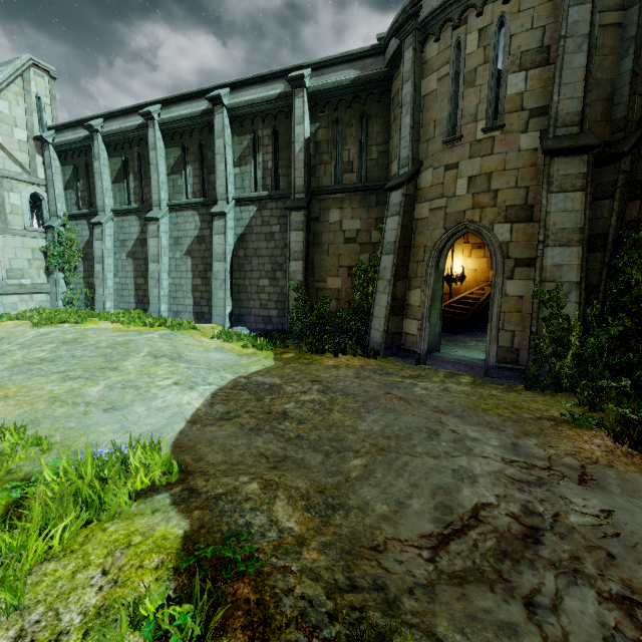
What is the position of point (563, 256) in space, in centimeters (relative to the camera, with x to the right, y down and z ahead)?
(533, -142, 706)

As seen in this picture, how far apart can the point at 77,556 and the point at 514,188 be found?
9.97m

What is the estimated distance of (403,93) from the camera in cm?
971

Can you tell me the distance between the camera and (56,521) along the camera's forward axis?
269 centimetres

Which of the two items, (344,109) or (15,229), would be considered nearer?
(344,109)

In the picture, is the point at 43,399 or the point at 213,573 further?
the point at 43,399

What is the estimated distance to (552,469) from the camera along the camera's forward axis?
4172mm

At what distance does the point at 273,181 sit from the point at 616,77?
1050cm

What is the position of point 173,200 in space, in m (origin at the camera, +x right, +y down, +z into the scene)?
(-7.00, -5.72, 15.18)

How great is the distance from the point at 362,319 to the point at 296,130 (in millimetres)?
7596

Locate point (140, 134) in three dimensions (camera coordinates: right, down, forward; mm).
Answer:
(-8528, -8813, 15203)

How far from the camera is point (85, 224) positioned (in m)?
17.3

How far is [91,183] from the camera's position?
16844 millimetres

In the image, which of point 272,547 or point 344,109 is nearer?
point 272,547

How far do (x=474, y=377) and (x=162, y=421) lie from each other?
24.1ft

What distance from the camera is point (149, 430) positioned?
195 inches

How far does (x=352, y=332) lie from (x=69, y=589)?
1044 centimetres

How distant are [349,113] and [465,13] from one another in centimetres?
452

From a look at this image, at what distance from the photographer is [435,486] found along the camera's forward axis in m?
3.85

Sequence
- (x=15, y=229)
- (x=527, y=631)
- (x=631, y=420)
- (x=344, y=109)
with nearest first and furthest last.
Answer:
(x=527, y=631), (x=631, y=420), (x=344, y=109), (x=15, y=229)

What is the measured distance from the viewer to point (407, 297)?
10.1m

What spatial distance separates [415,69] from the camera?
30.5ft

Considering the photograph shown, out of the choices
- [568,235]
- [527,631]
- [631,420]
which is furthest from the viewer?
[568,235]
